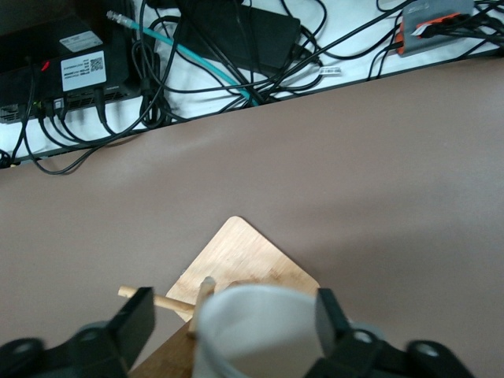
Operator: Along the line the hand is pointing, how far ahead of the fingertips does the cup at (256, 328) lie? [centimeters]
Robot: The cup at (256, 328): 1.0 centimeters.
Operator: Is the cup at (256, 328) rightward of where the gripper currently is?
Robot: yes
